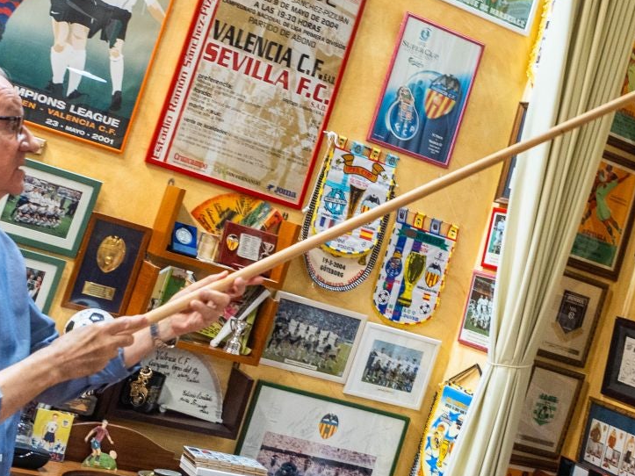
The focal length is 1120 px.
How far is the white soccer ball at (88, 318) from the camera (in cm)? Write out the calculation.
Edge pixels: (64, 327), (111, 314)
Real size ≈ 10.9 cm
Apparent size = √((111 - 64)² + (327 - 314)²) = 49 px
Depth = focal length · real size / apparent size = 1120 · 10.9 / 49 = 249.1 cm
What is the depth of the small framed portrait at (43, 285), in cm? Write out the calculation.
Edge pixels: (43, 253), (43, 313)
Real size ≈ 20.9 cm
Apparent size = 313 - 253 = 60 px
Depth = focal length · real size / apparent size = 1120 · 20.9 / 60 = 390.1 cm
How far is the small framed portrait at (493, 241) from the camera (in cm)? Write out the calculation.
Edge pixels: (501, 205), (488, 269)
Real size ≈ 28.1 cm
Apparent size = √((501 - 488)² + (269 - 205)²) = 65 px
Depth = focal length · real size / apparent size = 1120 · 28.1 / 65 = 484.2 cm
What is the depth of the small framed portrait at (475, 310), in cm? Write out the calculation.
Edge pixels: (487, 271), (472, 346)
Real size ≈ 32.5 cm
Apparent size = √((487 - 472)² + (346 - 271)²) = 76 px
Depth = focal length · real size / apparent size = 1120 · 32.5 / 76 = 478.9 cm
